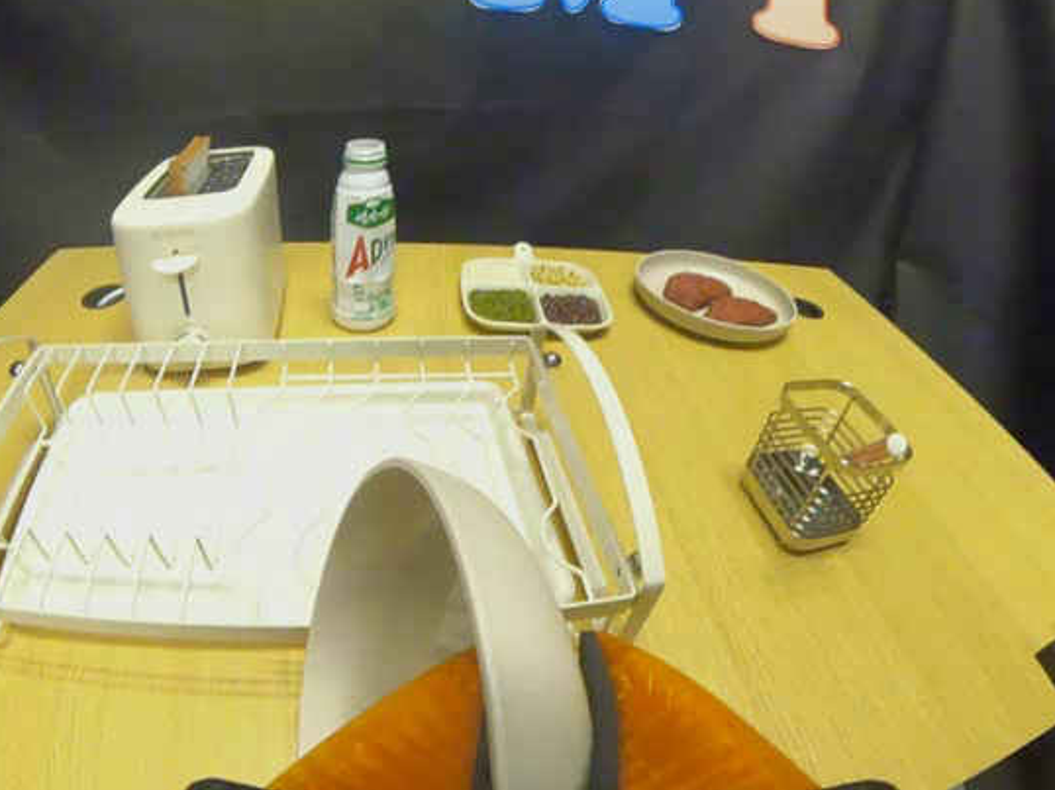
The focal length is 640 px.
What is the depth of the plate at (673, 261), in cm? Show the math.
Real span: about 20.0 cm
Edge pixels: (635, 271), (792, 323)
Span in pixels = sqrt((792 - 635)^2 + (323 - 271)^2) = 165 px
Distance from the camera = focal length * real span / span in pixels = 640 * 20.0 / 165 = 77.6 cm
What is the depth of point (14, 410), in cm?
32.9
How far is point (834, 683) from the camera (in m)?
0.32
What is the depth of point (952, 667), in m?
0.33
